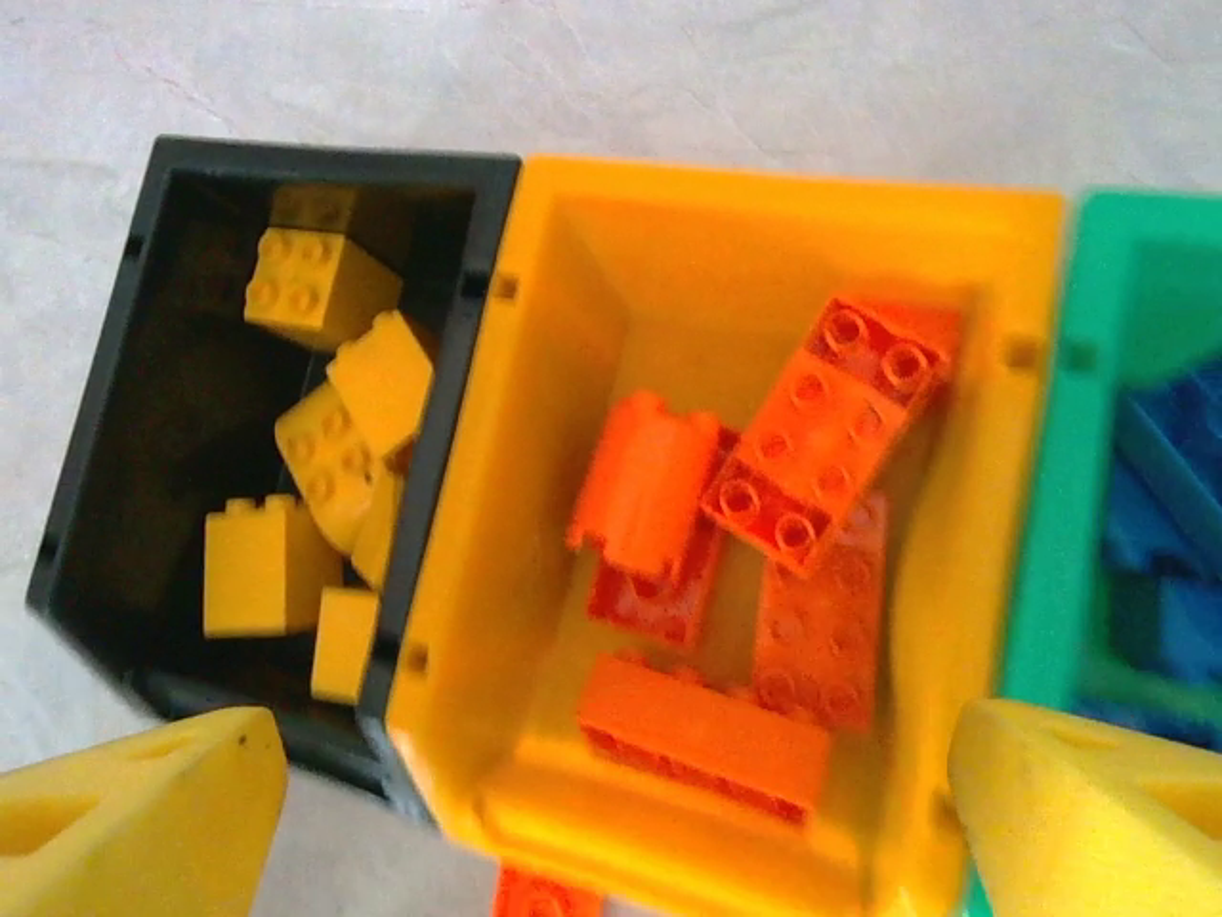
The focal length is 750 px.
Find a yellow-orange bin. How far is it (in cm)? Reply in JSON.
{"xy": [673, 281], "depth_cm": 21.1}
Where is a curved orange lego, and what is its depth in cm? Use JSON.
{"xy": [638, 505], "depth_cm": 18.6}
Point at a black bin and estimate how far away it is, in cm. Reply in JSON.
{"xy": [188, 386], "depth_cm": 23.5}
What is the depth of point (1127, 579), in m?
0.185
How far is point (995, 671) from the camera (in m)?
0.140
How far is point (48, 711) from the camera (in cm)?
30.0
